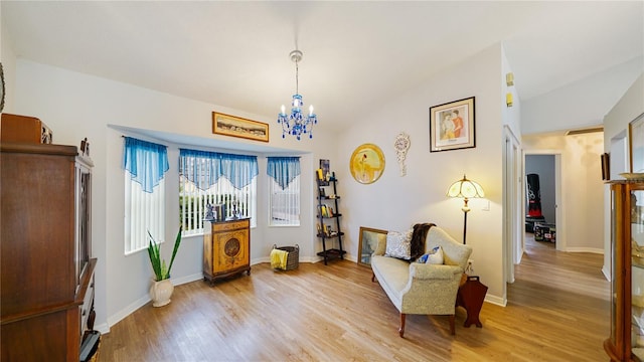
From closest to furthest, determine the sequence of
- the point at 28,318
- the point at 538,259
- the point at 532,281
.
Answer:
the point at 28,318, the point at 532,281, the point at 538,259

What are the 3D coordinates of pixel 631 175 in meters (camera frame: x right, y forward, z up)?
(2.28, 1.71, 0.04)

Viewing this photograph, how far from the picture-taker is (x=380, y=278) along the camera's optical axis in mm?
2883

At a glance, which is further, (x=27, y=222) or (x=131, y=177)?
(x=131, y=177)

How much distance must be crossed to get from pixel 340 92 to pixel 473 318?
10.6 ft

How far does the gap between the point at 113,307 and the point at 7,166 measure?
215 centimetres

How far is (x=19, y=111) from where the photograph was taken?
6.57 ft

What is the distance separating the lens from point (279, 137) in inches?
156

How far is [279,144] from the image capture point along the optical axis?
156 inches

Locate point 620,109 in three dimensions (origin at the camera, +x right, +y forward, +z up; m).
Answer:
(4.01, 3.12, 0.97)

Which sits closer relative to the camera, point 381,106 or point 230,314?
point 230,314

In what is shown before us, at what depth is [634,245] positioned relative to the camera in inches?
67.6

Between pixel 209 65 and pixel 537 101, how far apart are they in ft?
19.0

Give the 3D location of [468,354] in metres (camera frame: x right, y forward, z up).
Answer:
(1.27, 2.01, -1.50)

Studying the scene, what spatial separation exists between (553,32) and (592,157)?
13.0ft

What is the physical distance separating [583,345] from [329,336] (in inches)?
90.1

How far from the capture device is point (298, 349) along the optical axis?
6.84 ft

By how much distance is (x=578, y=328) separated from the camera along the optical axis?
7.70 feet

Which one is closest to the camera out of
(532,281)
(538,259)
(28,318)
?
(28,318)

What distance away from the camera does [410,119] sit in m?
3.68

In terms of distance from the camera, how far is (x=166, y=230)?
3.37 metres

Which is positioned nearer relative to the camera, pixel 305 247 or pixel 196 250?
pixel 196 250

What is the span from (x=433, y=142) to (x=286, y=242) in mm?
3137
